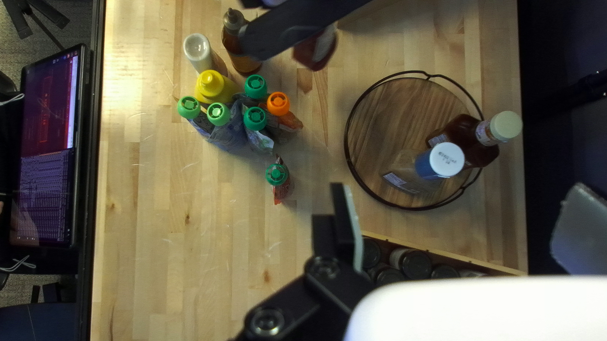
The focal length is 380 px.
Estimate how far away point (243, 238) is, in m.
0.674
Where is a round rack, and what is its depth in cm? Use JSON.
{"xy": [403, 108], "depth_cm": 66.9}
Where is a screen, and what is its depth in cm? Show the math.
Pixel: (46, 148)
Edge pixels: (40, 244), (52, 58)
Size in the image = sqrt((52 - 40)^2 + (244 - 58)^2) = 186 px
Real size: about 35.1 cm
Depth = focal length * real size / size in the image = 380 * 35.1 / 186 = 71.7 cm
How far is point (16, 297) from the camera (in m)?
1.460
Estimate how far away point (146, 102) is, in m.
0.691
